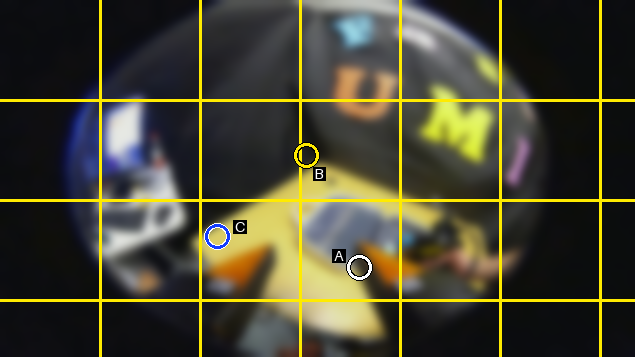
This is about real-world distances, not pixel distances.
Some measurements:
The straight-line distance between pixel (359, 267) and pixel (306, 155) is 0.82 metres.
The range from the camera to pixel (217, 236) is 0.33 metres.
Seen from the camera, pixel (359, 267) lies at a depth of 0.11 metres.
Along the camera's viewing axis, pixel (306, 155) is 0.89 metres out.
